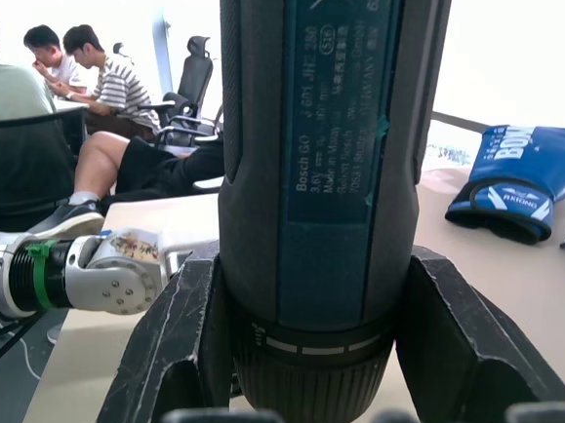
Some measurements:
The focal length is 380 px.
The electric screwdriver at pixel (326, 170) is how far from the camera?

2.3 inches

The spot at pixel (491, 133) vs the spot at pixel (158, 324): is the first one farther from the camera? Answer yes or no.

Yes

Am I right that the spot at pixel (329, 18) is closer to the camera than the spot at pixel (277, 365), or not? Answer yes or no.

Yes

